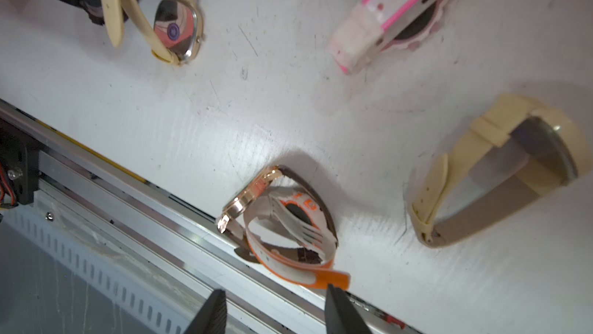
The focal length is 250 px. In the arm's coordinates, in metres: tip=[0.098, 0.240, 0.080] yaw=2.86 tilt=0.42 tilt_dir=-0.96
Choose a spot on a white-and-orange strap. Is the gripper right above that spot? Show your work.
White-and-orange strap: at (282, 224)
Spot straight below the gripper: (311, 237)
Error right in the image ≈ -0.018 m
Error up in the image ≈ 0.004 m
Image right, in the arm's axes = (cos(yaw), sin(yaw)) = (cos(2.86), sin(2.86)) = (-0.961, 0.278)
Image up, in the arm's axes = (-sin(yaw), cos(yaw)) = (-0.278, -0.961)
Move = error right × image right + error up × image up = -0.018 × (-0.961, 0.278) + 0.004 × (-0.278, -0.961) = (0.016, -0.009) m
New position = tip + move = (0.098, 0.240) + (0.016, -0.009) = (0.114, 0.231) m
Distance to move = √(0.016² + (-0.009)²) = 0.018 m
Lined up (within 0.02 m)? 0.018 < 0.02, so yes
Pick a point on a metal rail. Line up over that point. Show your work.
Metal rail: at (128, 189)
Spot straight below the gripper: (311, 237)
Error right in the image ≈ -0.167 m
Error up in the image ≈ 0.002 m
Image right, in the arm's axes = (cos(yaw), sin(yaw)) = (cos(2.86), sin(2.86)) = (-0.961, 0.278)
Image up, in the arm's axes = (-sin(yaw), cos(yaw)) = (-0.278, -0.961)
Move = error right × image right + error up × image up = -0.167 × (-0.961, 0.278) + 0.002 × (-0.278, -0.961) = (0.160, -0.048) m
New position = tip + move = (0.098, 0.240) + (0.160, -0.048) = (0.258, 0.192) m
Distance to move = √(0.160² + (-0.048)²) = 0.167 m
Lined up before the move (within 0.02 m)? 0.167 ≥ 0.02, so no
